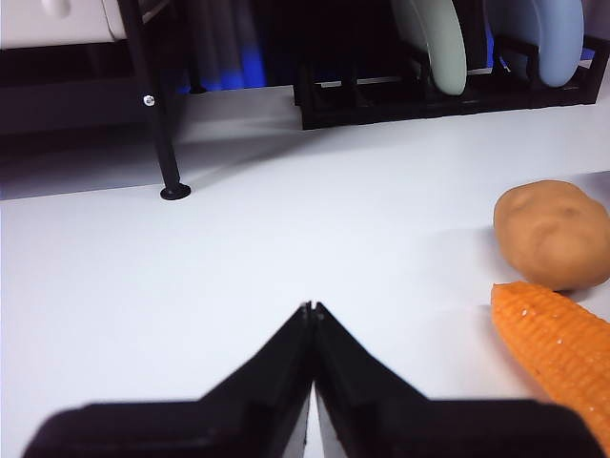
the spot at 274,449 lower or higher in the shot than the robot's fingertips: lower
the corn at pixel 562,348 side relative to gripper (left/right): right
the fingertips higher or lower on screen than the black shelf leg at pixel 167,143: lower
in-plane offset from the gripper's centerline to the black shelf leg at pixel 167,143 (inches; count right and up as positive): (-5, +0)
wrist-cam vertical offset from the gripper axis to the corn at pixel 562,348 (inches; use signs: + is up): -2
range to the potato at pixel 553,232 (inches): 10
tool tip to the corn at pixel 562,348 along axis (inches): 2
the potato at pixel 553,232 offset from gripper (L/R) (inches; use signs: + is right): +5
